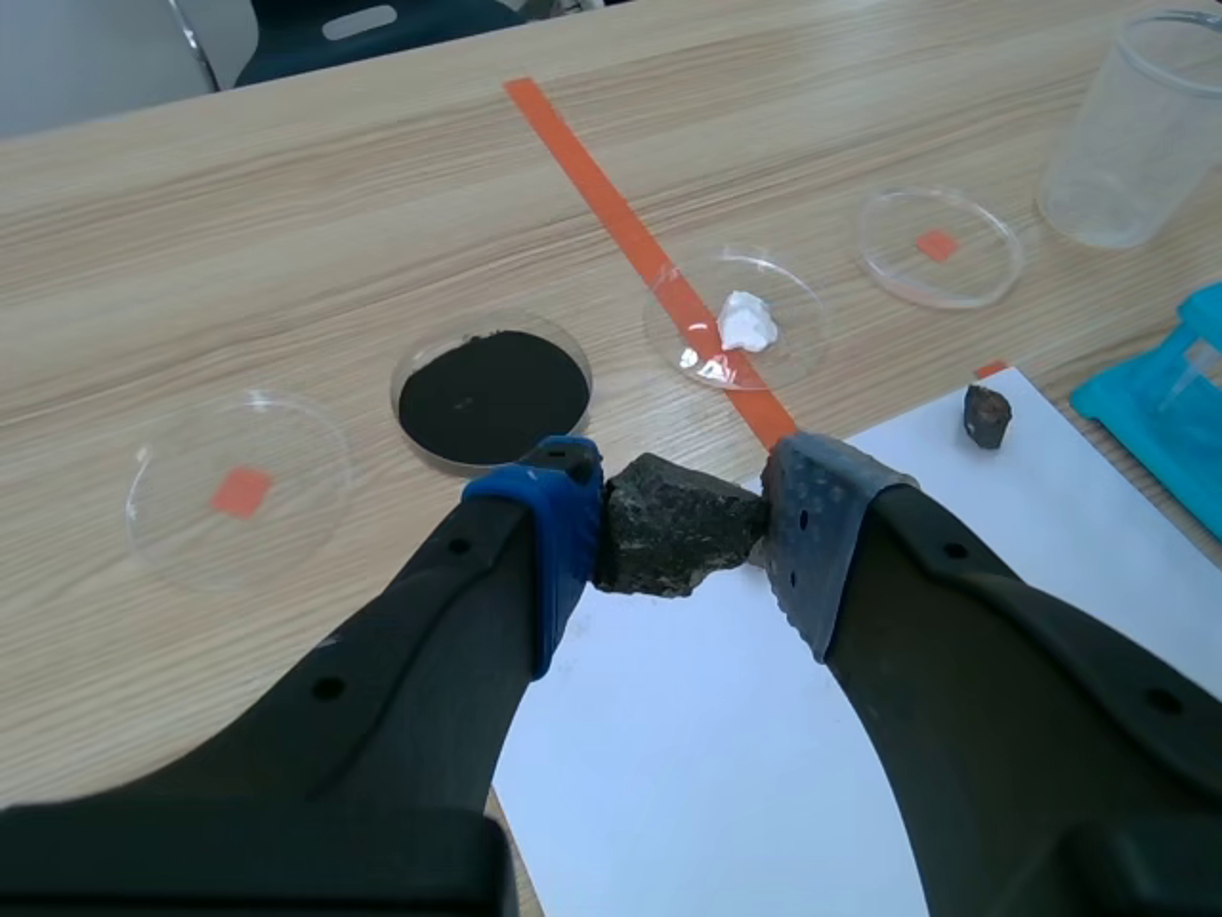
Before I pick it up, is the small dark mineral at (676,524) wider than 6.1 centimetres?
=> Nope
